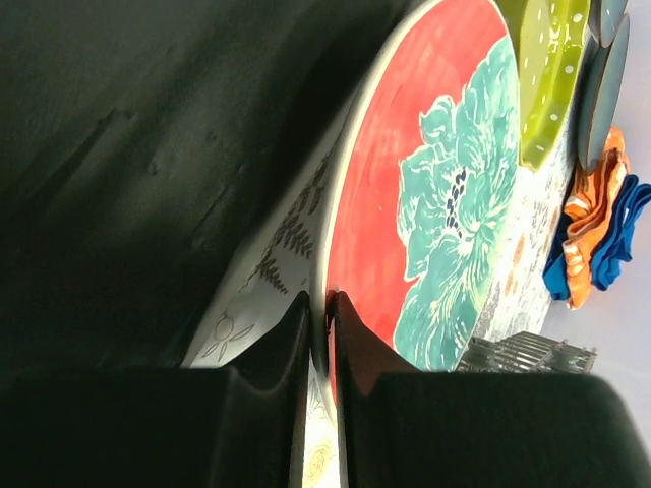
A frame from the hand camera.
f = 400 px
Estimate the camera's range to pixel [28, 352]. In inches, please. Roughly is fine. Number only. 4
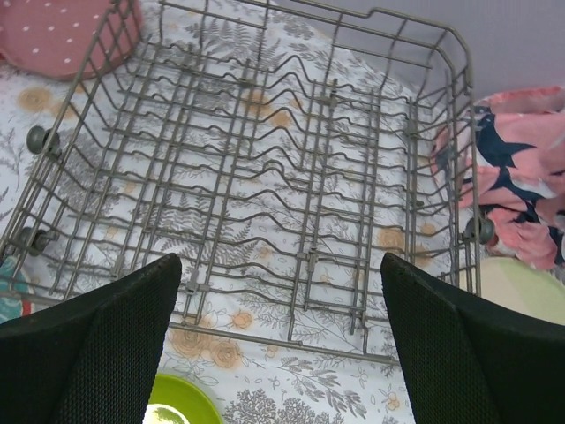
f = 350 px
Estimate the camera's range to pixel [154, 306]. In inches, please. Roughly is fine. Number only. 5
